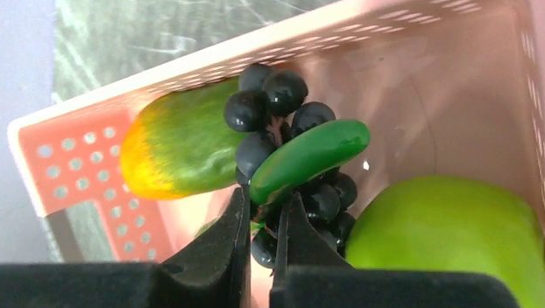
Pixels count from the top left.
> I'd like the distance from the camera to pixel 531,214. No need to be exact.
15 cm
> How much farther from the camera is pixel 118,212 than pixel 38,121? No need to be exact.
6 cm
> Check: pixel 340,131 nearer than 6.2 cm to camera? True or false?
false
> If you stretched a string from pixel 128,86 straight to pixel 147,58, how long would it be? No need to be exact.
12 cm
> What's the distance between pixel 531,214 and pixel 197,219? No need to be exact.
22 cm
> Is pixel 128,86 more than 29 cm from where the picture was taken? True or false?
false
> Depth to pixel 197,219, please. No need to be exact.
30 cm
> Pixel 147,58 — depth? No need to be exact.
28 cm
